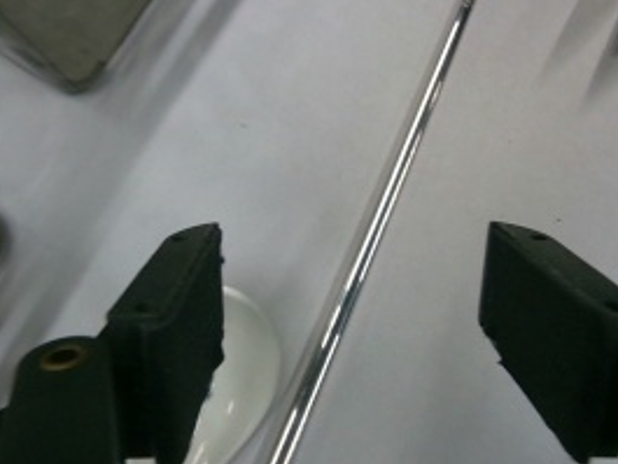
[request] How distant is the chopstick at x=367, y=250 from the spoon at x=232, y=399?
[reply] Close to 6.3 cm.
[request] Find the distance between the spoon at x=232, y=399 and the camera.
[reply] Depth: 15.6 cm.
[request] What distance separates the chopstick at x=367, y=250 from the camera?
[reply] Depth: 16.3 cm.
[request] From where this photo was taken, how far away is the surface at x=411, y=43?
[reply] Roughly 17.1 cm.
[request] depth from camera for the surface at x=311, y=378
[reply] Around 15.8 cm.
